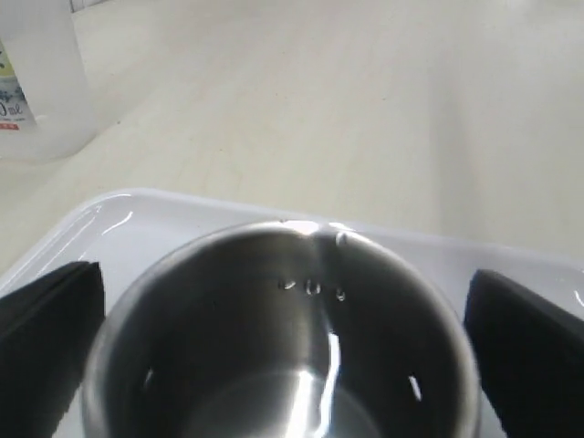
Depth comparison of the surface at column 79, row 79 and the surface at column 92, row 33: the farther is the surface at column 92, row 33.
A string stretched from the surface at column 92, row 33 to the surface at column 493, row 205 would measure 460 mm.
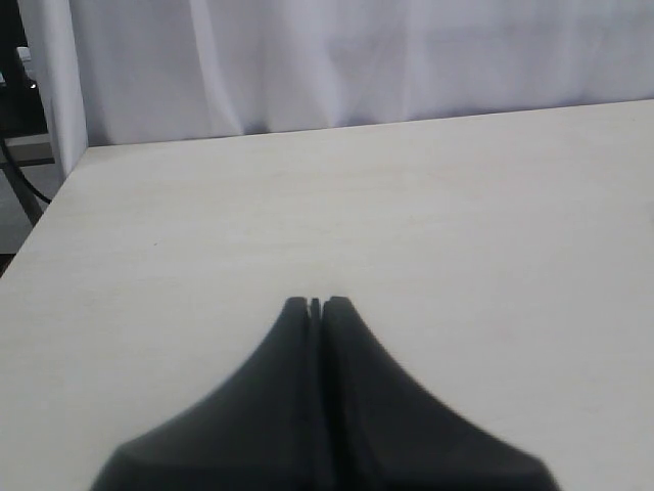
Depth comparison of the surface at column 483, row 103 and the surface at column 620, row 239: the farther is the surface at column 483, row 103.
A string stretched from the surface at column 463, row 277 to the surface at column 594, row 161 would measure 267 mm.
